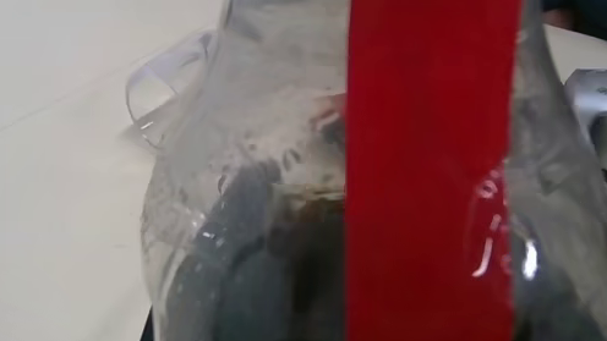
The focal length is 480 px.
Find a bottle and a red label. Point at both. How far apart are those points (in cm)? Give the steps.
Bottle: pixel (381, 231), depth ≈ 7.0 cm
Red label: pixel (435, 20), depth ≈ 6.3 cm
Difference across the image ≈ 3.0 cm
Depth difference = 7.0 − 6.3 = 0.7 cm
Total distance = √(difference across the image² + depth difference²) = √(3.0² + 0.7²) = 3.1 cm
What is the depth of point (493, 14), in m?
0.06
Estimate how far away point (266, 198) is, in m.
0.08
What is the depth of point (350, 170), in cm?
7.0
